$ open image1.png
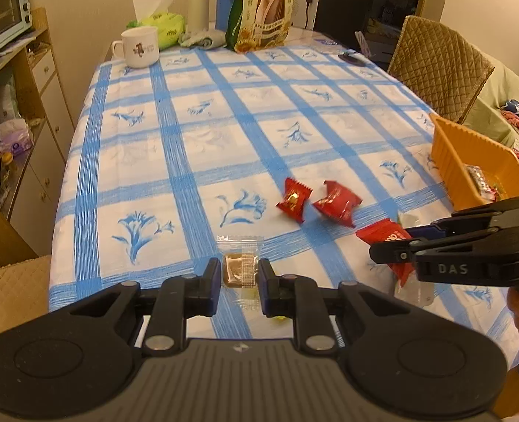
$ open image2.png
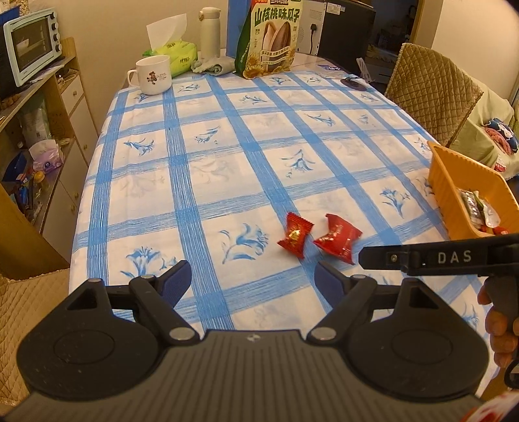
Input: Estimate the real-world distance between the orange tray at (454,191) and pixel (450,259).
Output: Around 25.2 centimetres
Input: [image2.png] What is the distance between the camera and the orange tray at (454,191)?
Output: Around 26.5 centimetres
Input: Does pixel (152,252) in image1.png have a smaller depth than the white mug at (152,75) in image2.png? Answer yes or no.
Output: Yes
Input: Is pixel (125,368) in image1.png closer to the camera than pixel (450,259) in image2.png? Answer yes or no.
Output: Yes
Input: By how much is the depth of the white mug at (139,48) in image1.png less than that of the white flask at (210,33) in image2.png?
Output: 16.1 centimetres
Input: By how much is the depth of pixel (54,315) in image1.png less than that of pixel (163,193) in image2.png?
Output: 25.0 centimetres
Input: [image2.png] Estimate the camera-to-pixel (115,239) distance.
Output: Around 25.7 centimetres
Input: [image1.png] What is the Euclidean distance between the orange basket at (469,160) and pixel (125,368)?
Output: Around 60.8 centimetres
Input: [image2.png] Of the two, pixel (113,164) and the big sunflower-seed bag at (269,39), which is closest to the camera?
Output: Pixel (113,164)
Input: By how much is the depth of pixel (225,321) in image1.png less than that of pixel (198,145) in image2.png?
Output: 15.8 centimetres
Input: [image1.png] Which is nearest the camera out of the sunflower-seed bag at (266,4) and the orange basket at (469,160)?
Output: The orange basket
